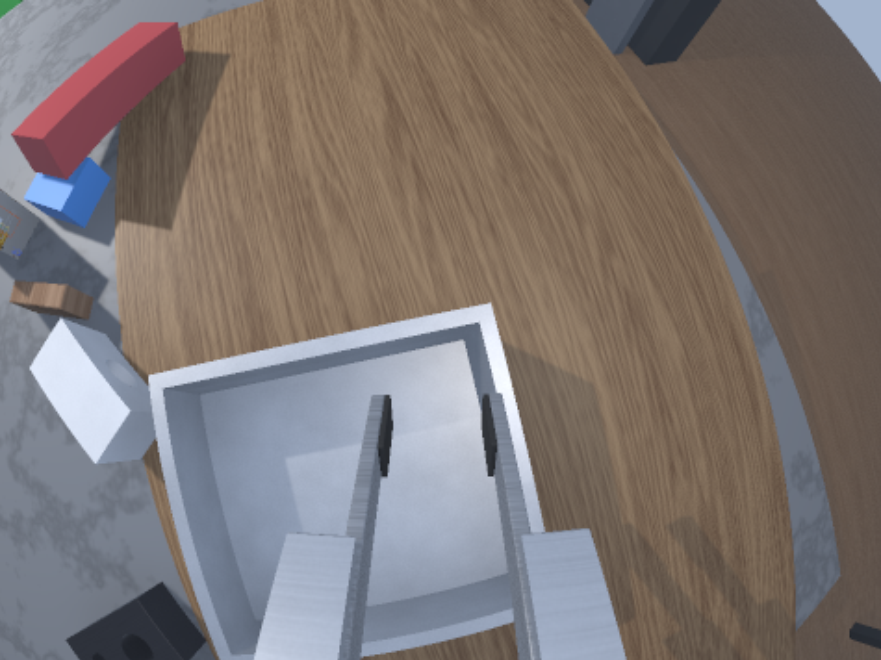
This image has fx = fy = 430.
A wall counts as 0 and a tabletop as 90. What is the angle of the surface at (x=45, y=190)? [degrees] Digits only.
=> 90
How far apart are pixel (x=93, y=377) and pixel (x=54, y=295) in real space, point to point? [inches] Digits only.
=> 3
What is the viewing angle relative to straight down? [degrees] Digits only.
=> 13
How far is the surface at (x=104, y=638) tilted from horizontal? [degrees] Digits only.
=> 0
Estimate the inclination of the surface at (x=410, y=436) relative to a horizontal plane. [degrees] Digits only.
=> 0
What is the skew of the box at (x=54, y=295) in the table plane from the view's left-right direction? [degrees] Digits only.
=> 5
